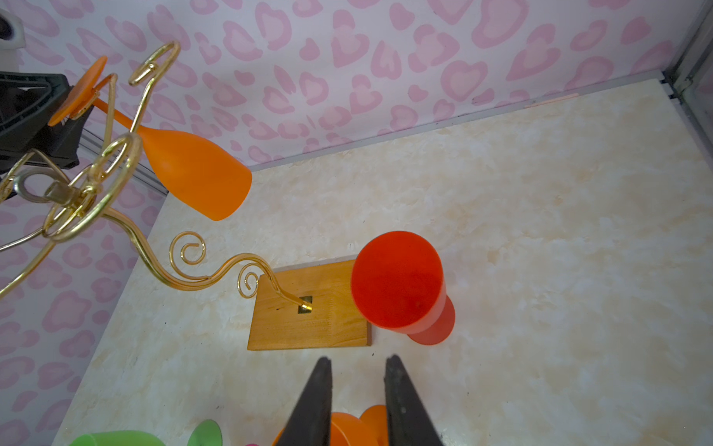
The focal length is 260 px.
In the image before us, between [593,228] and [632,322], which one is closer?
[632,322]

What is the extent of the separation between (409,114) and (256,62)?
0.979 feet

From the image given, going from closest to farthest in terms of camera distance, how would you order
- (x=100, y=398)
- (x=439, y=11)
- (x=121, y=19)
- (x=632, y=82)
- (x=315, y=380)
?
(x=315, y=380) → (x=439, y=11) → (x=632, y=82) → (x=121, y=19) → (x=100, y=398)

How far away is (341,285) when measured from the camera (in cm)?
41.0

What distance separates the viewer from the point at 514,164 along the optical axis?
1.327 feet

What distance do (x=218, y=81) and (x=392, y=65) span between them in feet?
1.100

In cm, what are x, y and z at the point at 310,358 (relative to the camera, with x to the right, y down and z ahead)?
(-7.2, 19.6, 40.1)

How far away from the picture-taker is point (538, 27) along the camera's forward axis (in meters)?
0.371

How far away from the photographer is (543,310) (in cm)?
31.4

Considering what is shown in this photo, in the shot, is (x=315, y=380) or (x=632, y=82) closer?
(x=315, y=380)

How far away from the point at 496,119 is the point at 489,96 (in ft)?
0.162

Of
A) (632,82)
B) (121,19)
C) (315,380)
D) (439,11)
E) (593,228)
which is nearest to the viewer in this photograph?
(315,380)

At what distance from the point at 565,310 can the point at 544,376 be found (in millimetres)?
75

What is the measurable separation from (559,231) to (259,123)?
1.918ft

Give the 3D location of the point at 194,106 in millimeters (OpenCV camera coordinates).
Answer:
(-351, -236, 564)

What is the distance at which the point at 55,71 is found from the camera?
1.727ft

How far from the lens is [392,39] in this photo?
0.406m

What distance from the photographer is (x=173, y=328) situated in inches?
21.46

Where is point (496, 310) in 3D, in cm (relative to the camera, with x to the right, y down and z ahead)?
(17.8, 10.4, 33.3)

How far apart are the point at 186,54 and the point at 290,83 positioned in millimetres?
186

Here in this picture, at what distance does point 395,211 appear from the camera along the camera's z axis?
453mm

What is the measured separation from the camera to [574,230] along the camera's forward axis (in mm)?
336
